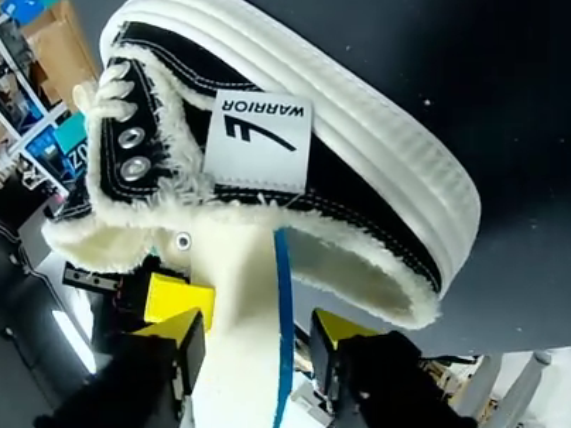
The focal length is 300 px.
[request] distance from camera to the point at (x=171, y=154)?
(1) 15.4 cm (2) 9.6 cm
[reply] (2) 9.6 cm
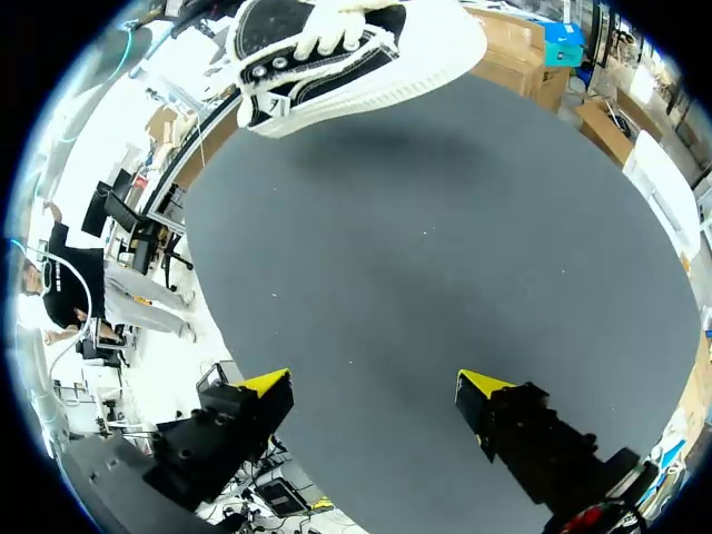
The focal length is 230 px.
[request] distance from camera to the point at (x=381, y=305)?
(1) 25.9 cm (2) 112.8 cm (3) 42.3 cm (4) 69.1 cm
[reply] (1) 25.9 cm
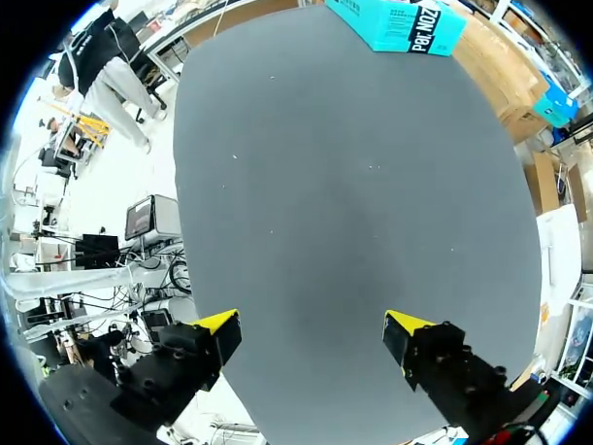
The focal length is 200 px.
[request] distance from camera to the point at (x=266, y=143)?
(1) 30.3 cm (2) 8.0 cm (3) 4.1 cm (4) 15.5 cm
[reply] (1) 30.3 cm
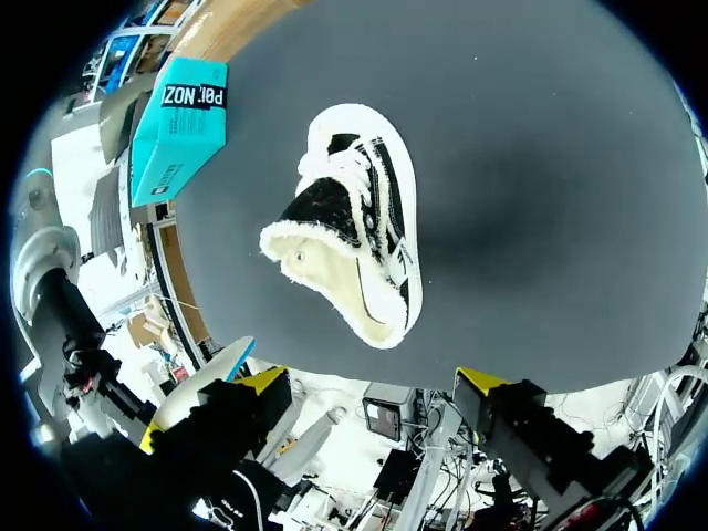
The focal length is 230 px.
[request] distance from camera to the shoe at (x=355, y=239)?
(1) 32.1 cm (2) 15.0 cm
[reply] (2) 15.0 cm
